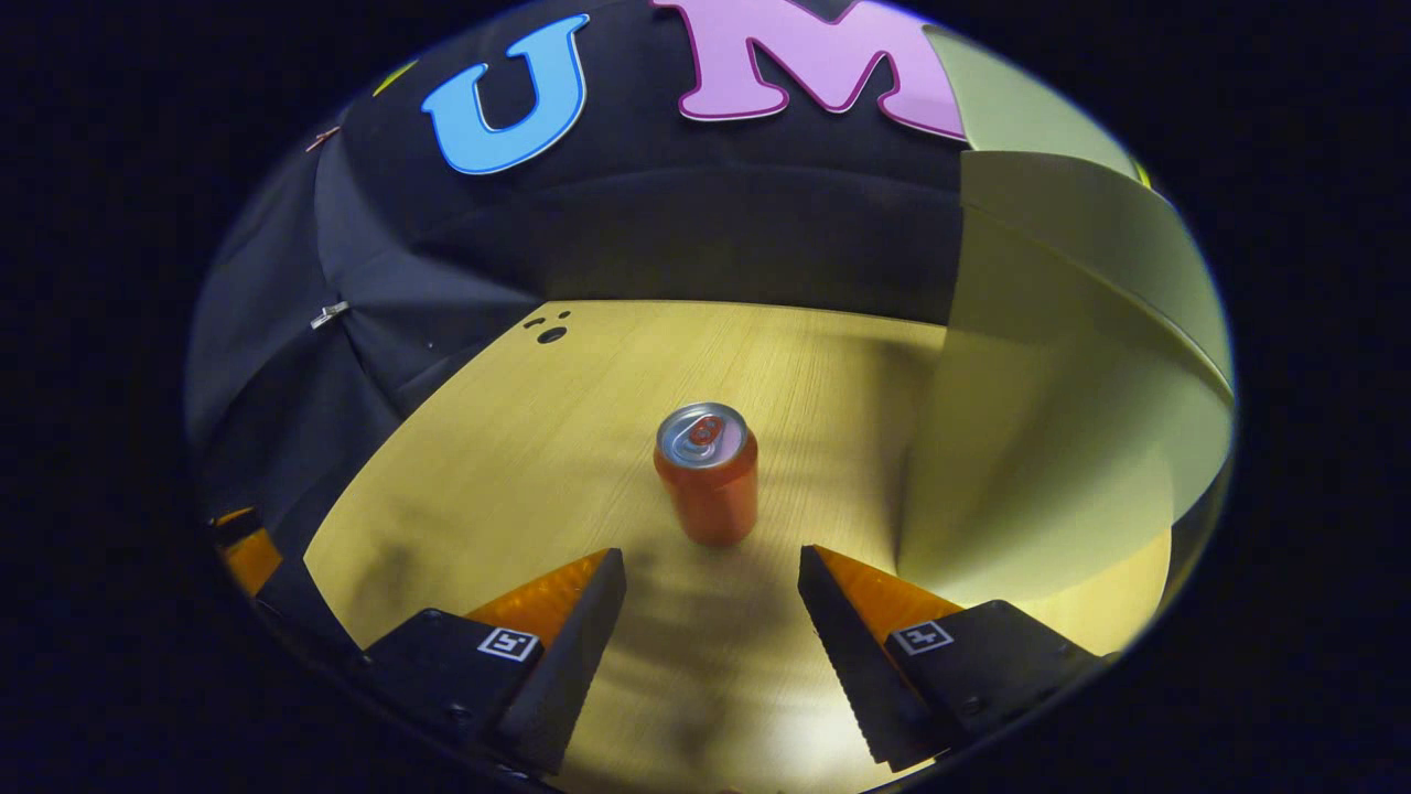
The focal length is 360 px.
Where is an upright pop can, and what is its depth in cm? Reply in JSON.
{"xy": [707, 472], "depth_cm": 18.3}
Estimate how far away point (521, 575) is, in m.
0.242
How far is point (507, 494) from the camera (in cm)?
31.6
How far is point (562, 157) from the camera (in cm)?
32.5
